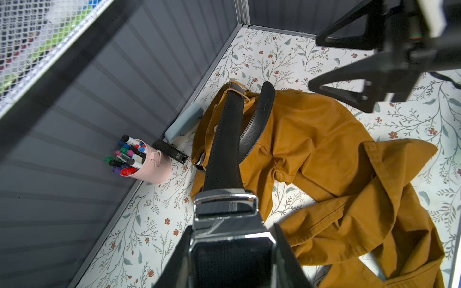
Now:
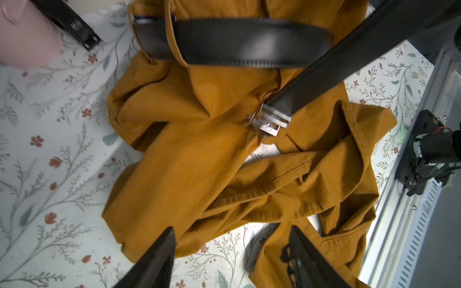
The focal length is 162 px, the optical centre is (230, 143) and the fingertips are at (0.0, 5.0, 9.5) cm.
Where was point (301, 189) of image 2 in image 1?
[341, 233]
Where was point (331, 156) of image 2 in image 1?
[361, 199]
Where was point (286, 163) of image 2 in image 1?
[319, 211]
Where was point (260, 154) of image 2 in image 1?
[299, 206]
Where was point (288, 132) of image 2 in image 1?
[318, 183]
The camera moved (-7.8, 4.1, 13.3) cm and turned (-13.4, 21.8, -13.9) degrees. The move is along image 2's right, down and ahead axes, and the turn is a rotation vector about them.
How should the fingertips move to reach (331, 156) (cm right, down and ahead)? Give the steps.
In image 1: (361, 199)
Lens distortion: small
Without the rotation = (361, 199) rotated by (13.4, -21.8, 13.9) degrees = (267, 170)
Parallax in x = 267 − 331 = -64 px
Pixels from centre = 267 − 230 = 37 px
Depth = (focal length × move right − pixels from centre × move ahead) / parallax = (162 × (-7.8) − 37 × 13.3) / (-64) = (-1263.6 − 492.1) / (-64) = -1755.7 / (-64) = 27.4 cm
Right of the camera = (x − centre x) × depth / focal length = (331 − 230) × 27.4 / 162 = 17.1 cm
Down from the camera = (y − centre y) × depth / focal length = (156 − 143) × 27.4 / 162 = 2.2 cm
Offset = (right, down, depth) − fingertips = (17.1, 2.2, 27.4) − (0.0, 5.0, 9.5) = (17.1, -2.8, 17.9) cm
Would closing now pinch that exact spot? no
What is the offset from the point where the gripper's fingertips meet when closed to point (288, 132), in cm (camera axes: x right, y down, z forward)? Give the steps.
In image 1: (318, 183)
Lens distortion: small
Without the rotation = (318, 183) rotated by (13.4, -21.8, 13.9) degrees = (242, 152)
Parallax in x = 242 − 288 = -46 px
Pixels from centre = 242 − 230 = 12 px
Depth = (focal length × move right − pixels from centre × move ahead) / parallax = (162 × (-7.8) − 12 × 13.3) / (-46) = (-1263.6 − 159.6) / (-46) = -1423.2 / (-46) = 30.9 cm
Right of the camera = (x − centre x) × depth / focal length = (288 − 230) × 30.9 / 162 = 11.1 cm
Down from the camera = (y − centre y) × depth / focal length = (132 − 143) × 30.9 / 162 = -2.1 cm
Offset = (right, down, depth) − fingertips = (11.1, -2.1, 30.9) − (0.0, 5.0, 9.5) = (11.1, -7.1, 21.4) cm
Would closing now pinch that exact spot? no
